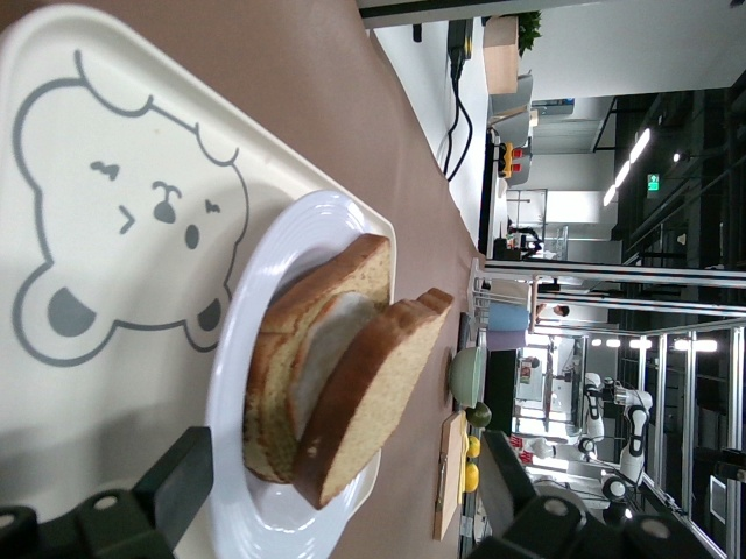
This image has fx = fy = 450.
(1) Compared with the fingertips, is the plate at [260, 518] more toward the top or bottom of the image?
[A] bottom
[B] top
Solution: A
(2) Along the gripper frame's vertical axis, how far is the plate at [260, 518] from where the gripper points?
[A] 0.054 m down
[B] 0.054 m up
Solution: A
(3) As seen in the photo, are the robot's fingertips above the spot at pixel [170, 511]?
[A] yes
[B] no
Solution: A
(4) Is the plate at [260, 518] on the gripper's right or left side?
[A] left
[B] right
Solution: A
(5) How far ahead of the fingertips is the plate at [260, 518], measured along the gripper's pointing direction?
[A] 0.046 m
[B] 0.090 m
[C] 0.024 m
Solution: A
